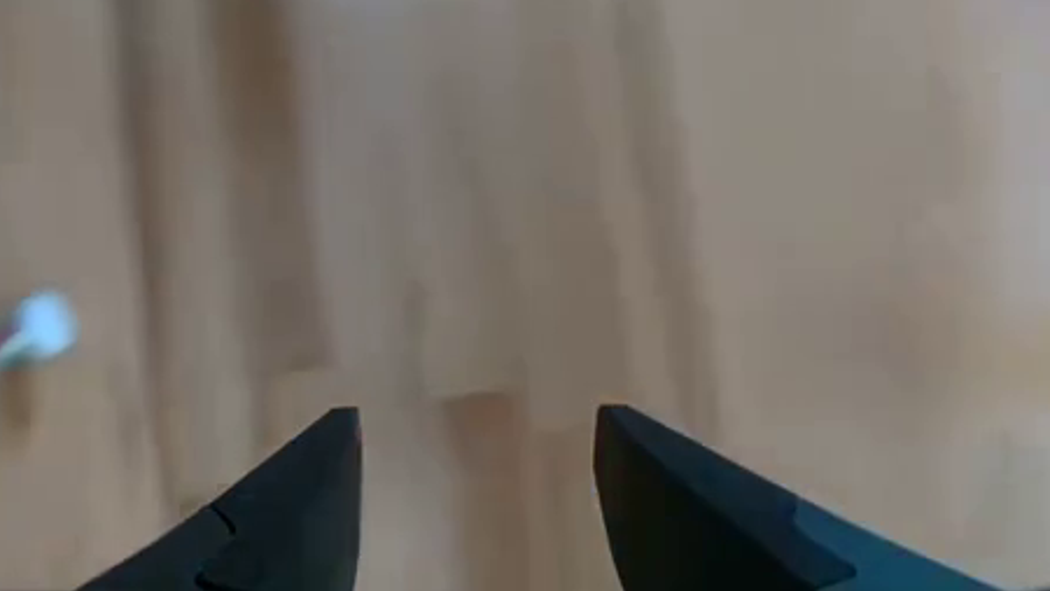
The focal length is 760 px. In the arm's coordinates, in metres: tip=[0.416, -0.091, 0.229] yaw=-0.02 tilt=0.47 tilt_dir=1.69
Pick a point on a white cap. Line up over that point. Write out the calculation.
White cap: pixel (43, 314)
Going straight down, the gripper lands at: (479, 402)
Offset right in the image ~ -0.194 m
Offset up in the image ~ 0.038 m
Image right, in the arm's axes = (cos(yaw), sin(yaw)) = (cos(-0.02), sin(-0.02)) = (1.000, -0.020)
Image up, in the arm's axes = (-sin(yaw), cos(yaw)) = (0.020, 1.000)
Move = offset right * image right + offset up * image up = -0.194 * (1.000, -0.020) + 0.038 * (0.020, 1.000) = (-0.193, 0.042) m
New position = tip + move = (0.416, -0.091) + (-0.193, 0.042) = (0.223, -0.049) m
Distance to move = sqrt((-0.193)**2 + 0.042**2) = 0.198 m
Lined up before moving (within 0.02 m)? 0.198 >= 0.02, so no
